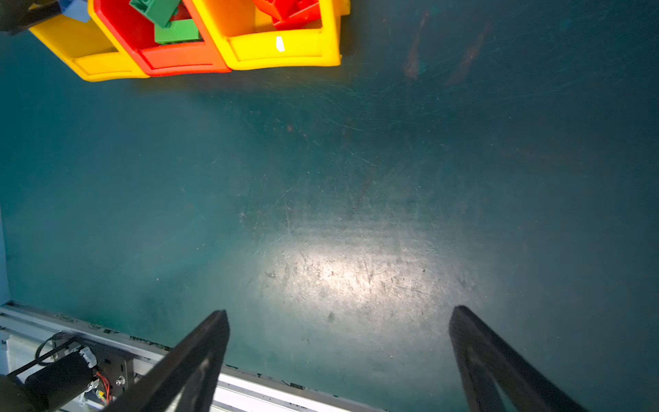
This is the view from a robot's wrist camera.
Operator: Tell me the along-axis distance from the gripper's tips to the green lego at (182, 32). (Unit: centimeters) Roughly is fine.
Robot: Around 24 cm
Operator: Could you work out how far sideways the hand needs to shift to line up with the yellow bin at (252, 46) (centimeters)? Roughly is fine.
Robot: Left 7 cm
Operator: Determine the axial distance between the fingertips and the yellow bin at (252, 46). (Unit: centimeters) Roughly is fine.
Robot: Around 19 cm
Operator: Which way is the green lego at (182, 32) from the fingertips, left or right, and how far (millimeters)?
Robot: Left 156 mm
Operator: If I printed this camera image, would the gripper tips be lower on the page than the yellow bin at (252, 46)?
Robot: Yes
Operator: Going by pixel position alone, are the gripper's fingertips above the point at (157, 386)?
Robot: Yes
